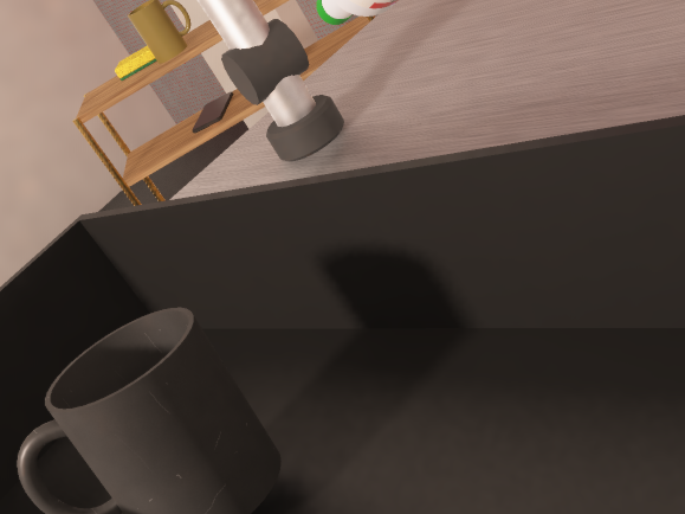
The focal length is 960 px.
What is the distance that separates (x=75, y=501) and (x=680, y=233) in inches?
17.28

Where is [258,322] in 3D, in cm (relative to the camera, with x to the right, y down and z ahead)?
(-6.3, 4.9, 72.3)

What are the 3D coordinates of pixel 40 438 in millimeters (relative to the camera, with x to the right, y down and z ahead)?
(-157, 95, 502)

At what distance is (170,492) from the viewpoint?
48.5 cm

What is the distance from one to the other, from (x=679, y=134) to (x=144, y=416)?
0.281m

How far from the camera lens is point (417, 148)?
0.866m

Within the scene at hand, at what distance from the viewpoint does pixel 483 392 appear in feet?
1.725

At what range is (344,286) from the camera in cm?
62.8

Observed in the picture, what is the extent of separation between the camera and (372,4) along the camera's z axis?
64.9 cm

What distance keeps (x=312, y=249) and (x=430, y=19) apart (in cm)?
64.1

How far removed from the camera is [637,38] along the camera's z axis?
81.6 centimetres

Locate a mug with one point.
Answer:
[157, 435]

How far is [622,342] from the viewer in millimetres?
500

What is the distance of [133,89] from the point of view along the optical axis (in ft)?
6.493

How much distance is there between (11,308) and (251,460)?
0.309m
